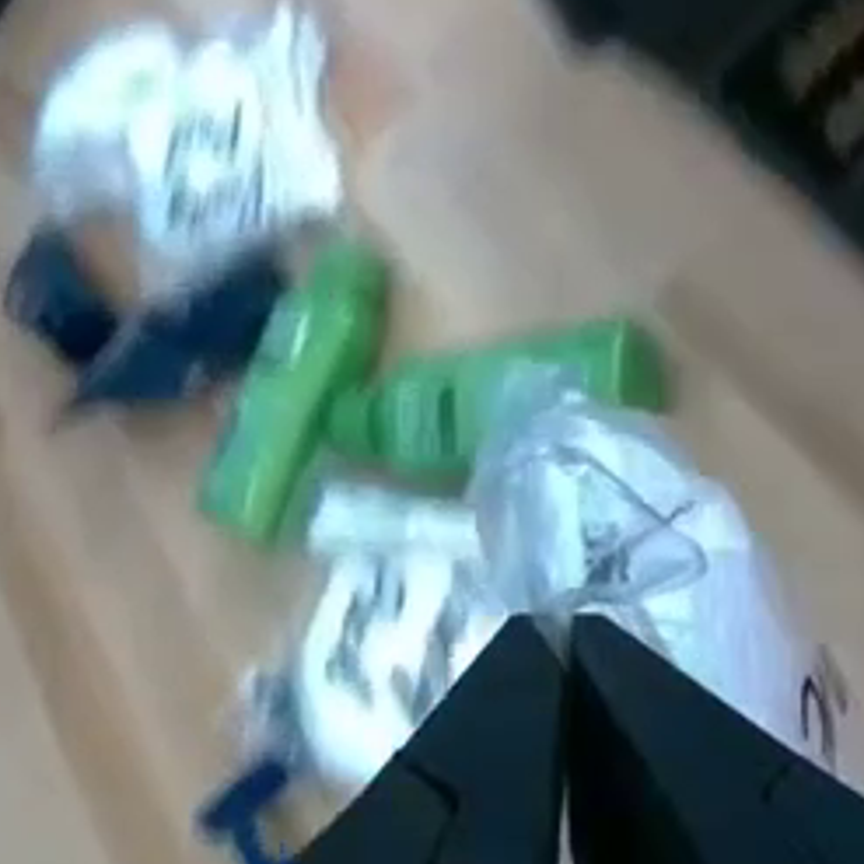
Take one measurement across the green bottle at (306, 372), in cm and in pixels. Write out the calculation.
True size ≈ 9.6 cm
Endpoints: (228, 529), (367, 251)
Size in the image = √((367 - 228)² + (529 - 251)²) = 311 px
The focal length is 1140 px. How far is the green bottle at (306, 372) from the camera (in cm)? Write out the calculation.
Depth = focal length · true size / size in the image = 1140 · 9.6 / 311 = 35.2 cm
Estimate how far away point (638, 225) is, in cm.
32.0
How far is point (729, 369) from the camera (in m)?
0.294
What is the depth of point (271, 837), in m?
0.339
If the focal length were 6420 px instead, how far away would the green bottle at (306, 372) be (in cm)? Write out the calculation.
Depth = focal length · true size / size in the image = 6420 · 9.6 / 311 = 198.2 cm
